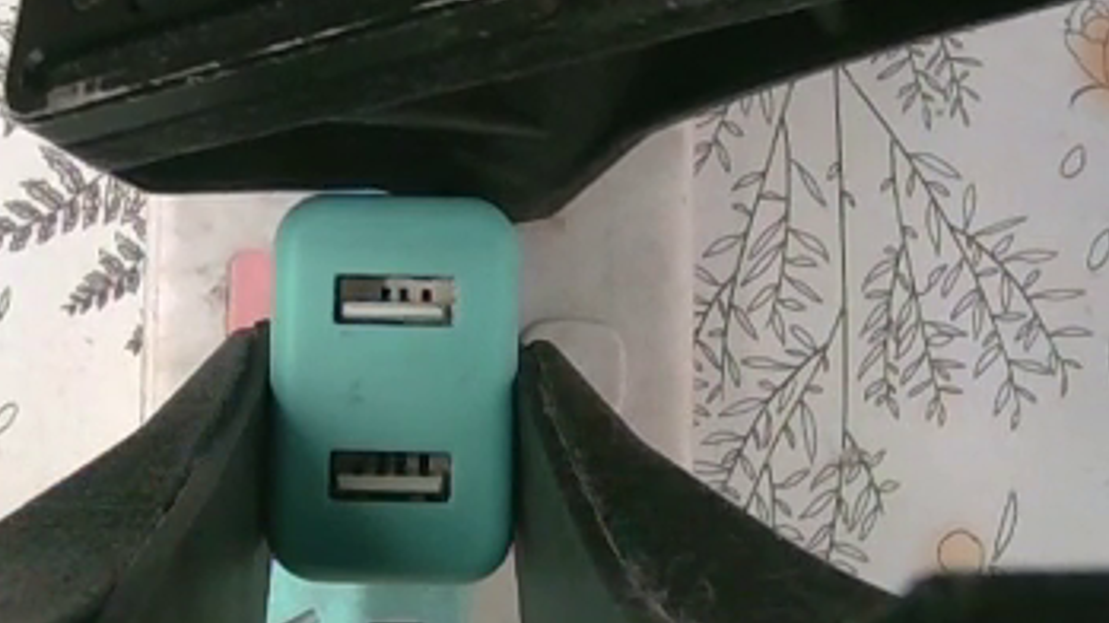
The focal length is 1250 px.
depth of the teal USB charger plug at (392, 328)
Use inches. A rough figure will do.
Looks like 5 in.
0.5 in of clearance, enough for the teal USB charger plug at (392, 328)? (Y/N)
N
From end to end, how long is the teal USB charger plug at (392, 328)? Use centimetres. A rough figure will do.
I make the teal USB charger plug at (392, 328) about 4 cm.
